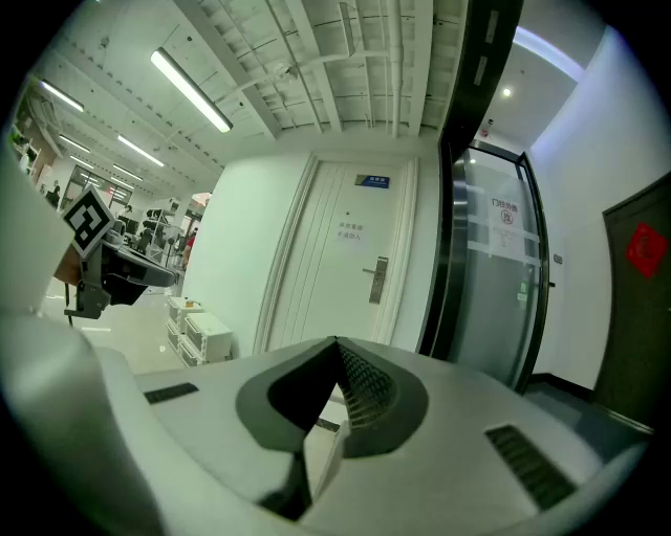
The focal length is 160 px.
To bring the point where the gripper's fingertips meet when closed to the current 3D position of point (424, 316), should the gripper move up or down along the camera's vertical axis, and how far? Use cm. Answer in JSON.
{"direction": "down", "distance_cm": 30.8}

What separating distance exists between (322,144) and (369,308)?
170.0 cm

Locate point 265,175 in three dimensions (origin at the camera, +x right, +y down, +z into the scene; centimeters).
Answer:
(-80.1, -98.2, 153.8)

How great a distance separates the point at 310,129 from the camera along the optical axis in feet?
5.254

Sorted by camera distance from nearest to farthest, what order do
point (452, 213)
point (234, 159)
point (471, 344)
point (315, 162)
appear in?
point (471, 344) → point (452, 213) → point (315, 162) → point (234, 159)

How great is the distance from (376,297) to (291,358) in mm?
1083

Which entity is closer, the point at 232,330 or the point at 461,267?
the point at 461,267

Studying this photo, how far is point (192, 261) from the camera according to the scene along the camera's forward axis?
155.3cm

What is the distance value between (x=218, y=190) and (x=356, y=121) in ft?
6.383

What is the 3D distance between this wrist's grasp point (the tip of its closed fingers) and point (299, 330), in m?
1.196

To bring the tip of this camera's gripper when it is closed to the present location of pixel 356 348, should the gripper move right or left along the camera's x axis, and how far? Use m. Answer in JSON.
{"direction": "right", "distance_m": 0.019}

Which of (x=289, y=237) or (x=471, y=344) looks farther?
(x=289, y=237)

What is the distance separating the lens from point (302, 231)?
1333mm

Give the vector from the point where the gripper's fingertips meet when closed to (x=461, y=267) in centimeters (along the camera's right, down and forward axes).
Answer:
(75.9, -3.0, 71.6)

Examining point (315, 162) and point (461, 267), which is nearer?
point (461, 267)

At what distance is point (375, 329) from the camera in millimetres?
1044

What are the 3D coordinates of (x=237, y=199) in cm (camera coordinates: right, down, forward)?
(-114.1, -73.1, 155.3)

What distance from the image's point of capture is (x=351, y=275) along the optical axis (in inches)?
46.17

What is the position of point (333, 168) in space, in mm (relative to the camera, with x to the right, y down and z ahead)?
(-40, -939, 1416)

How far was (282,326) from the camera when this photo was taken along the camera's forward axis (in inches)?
47.26

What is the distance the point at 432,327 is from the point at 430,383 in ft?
3.402

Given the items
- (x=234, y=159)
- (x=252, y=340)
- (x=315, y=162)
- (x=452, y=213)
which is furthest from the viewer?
(x=234, y=159)

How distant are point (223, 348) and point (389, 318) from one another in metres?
1.381

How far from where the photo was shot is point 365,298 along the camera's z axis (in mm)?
1120

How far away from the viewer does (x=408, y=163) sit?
1236 mm

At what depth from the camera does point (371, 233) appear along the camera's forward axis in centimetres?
120.8

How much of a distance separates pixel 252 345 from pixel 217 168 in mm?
3566
